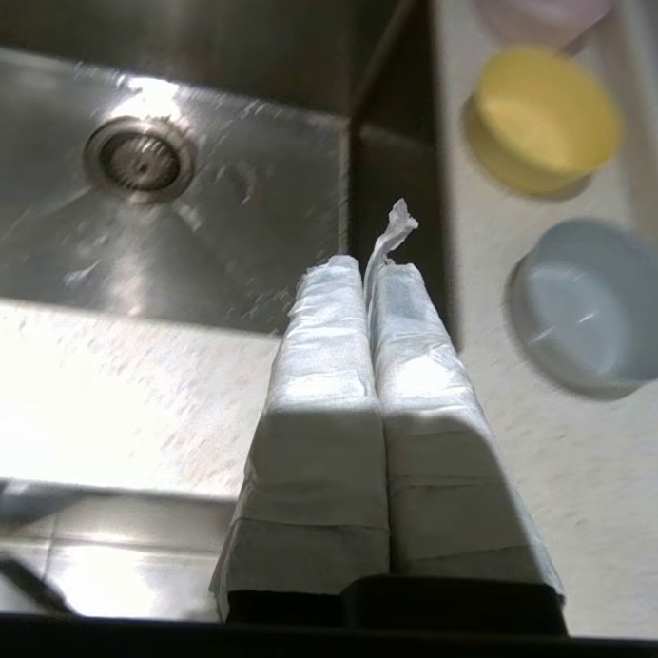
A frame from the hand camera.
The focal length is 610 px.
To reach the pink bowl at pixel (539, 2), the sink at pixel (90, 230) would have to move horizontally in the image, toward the right.
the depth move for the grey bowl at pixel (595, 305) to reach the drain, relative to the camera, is farther
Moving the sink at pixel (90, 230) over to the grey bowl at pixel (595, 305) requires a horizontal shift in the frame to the right.
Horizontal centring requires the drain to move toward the right.
